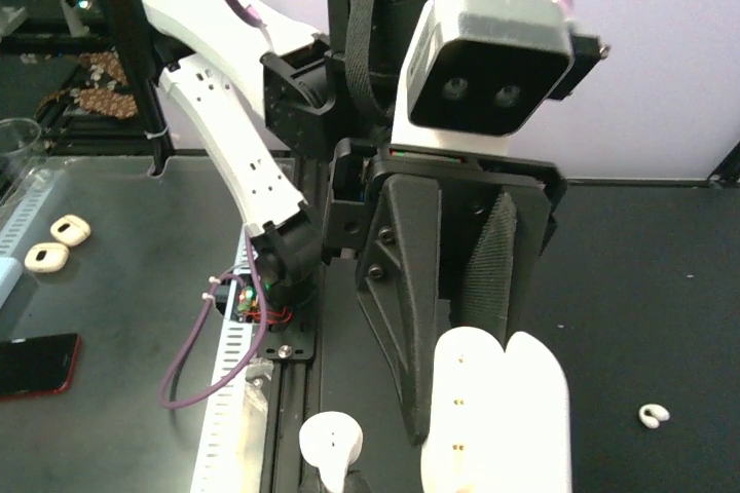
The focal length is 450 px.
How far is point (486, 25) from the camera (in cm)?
13.0
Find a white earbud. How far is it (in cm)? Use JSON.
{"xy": [330, 433], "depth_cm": 10.8}
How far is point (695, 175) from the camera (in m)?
0.820
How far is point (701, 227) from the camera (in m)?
0.683
